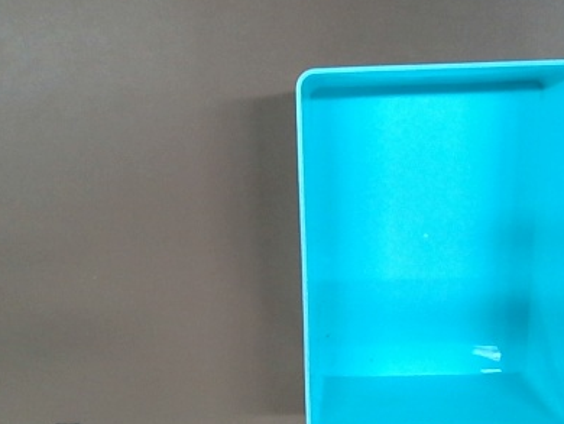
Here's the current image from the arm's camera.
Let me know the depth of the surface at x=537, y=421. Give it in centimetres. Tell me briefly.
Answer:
The camera is separated from the surface at x=537, y=421 by 46.1cm.
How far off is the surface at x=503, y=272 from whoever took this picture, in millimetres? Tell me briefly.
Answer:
The surface at x=503, y=272 sits 525mm from the camera.
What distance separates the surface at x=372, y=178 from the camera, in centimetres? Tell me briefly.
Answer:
The range from the camera to the surface at x=372, y=178 is 51.4cm.
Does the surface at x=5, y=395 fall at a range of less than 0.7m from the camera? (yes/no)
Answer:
Yes.
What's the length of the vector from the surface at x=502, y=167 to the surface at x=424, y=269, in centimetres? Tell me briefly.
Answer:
Straight-line distance, the surface at x=502, y=167 to the surface at x=424, y=269: 11.8cm.
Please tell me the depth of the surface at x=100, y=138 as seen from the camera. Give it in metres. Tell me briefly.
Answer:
The estimated depth of the surface at x=100, y=138 from the camera is 0.517m.
